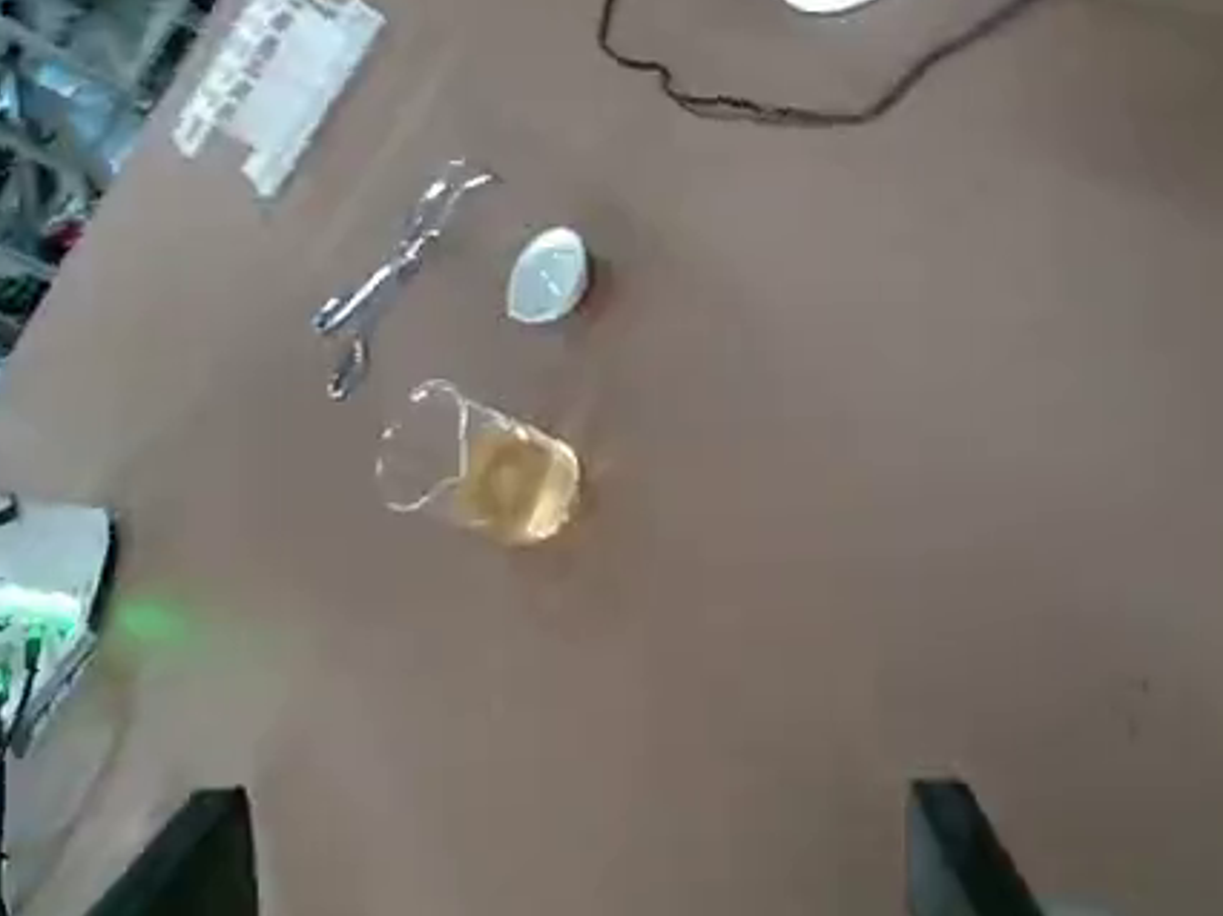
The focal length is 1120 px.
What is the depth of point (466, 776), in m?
0.652
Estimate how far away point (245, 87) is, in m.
1.103
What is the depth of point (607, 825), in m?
0.568
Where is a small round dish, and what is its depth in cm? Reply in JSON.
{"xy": [549, 277], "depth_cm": 73.5}
